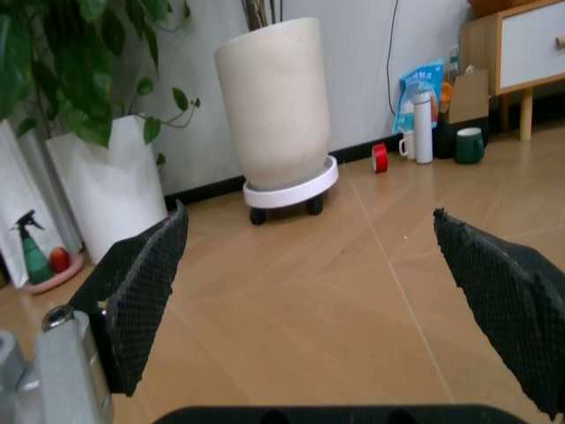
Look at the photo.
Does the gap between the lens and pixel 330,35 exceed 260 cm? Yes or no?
No
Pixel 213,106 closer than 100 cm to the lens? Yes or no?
No
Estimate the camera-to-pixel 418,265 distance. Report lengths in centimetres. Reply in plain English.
Pixel 418,265 has a depth from the camera of 70.1 cm.
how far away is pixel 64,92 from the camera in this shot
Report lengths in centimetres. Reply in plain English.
Looking through the camera, pixel 64,92 is about 94.7 cm away.
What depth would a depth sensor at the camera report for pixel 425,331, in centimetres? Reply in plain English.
From the viewpoint of this photo, pixel 425,331 is 54.0 cm away.
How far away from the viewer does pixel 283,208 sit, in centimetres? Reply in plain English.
The distance from the camera to pixel 283,208 is 121.9 cm.
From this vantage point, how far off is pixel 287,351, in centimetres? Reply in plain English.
The range from the camera to pixel 287,351 is 58.7 cm.
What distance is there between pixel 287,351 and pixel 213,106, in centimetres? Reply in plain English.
Measured point to point, pixel 287,351 and pixel 213,106 are 117.5 cm apart.
